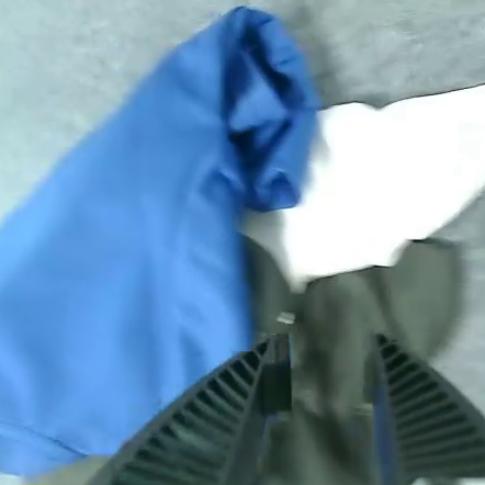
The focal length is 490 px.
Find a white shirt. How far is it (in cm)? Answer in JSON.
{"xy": [407, 177], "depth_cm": 24.3}
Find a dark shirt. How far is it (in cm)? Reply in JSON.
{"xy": [418, 297], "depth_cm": 24.2}
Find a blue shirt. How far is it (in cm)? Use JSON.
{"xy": [112, 318], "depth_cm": 21.0}
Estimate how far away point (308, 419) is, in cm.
23.9
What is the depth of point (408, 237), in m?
0.250
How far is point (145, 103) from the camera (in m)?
0.222
